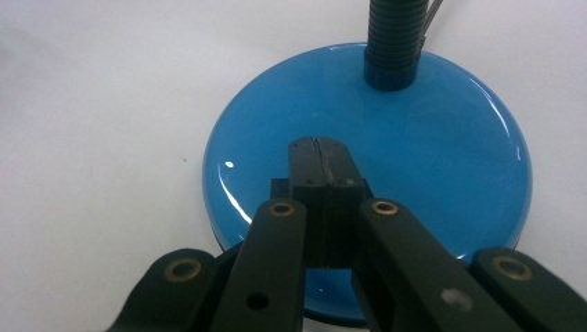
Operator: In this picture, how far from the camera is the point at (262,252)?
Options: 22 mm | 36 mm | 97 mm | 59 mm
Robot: 59 mm
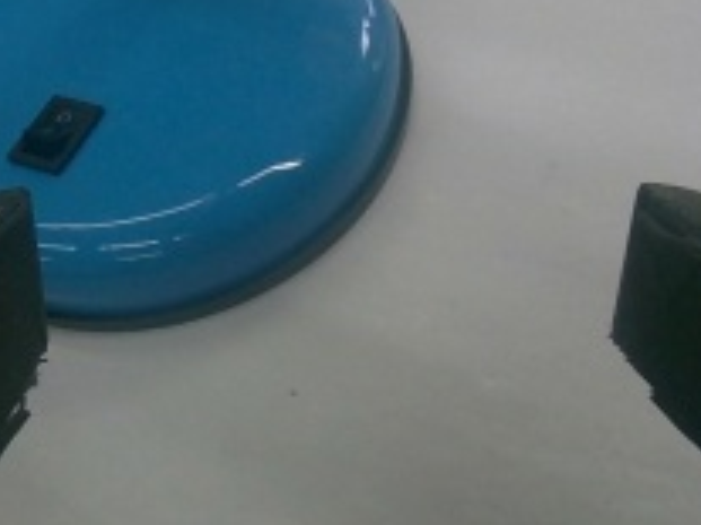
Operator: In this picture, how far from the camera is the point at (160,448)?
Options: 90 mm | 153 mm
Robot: 153 mm
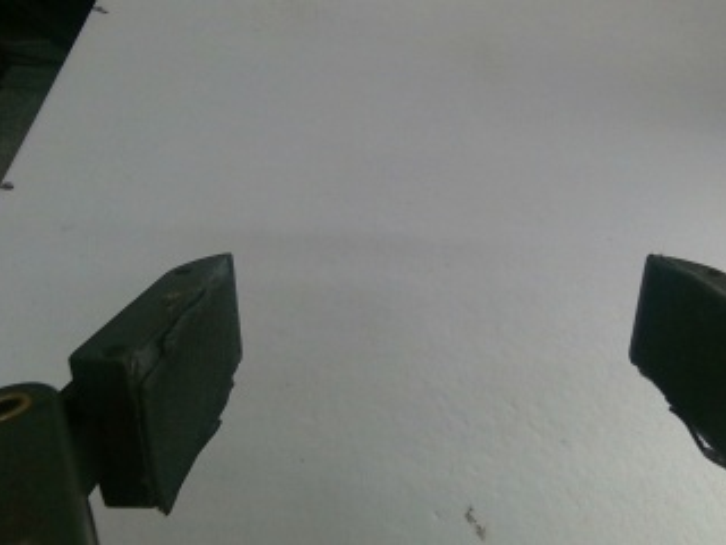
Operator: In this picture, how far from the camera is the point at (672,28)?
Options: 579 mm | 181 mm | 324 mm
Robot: 324 mm
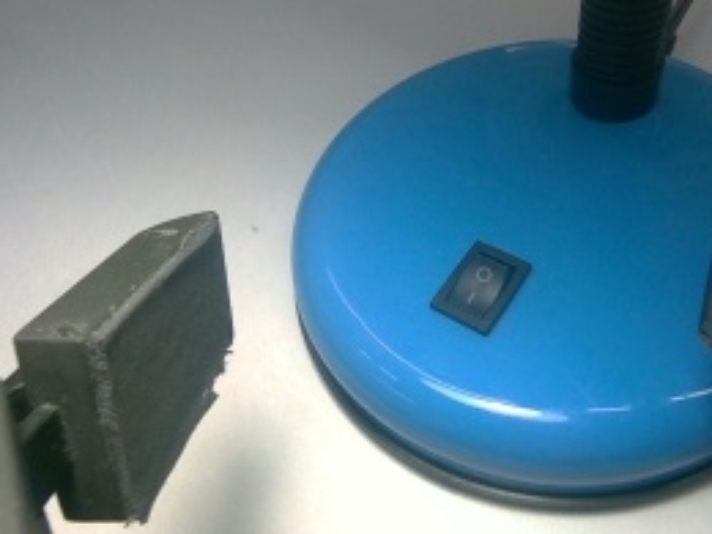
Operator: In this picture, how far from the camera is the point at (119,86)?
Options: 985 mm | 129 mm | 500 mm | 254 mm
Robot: 254 mm
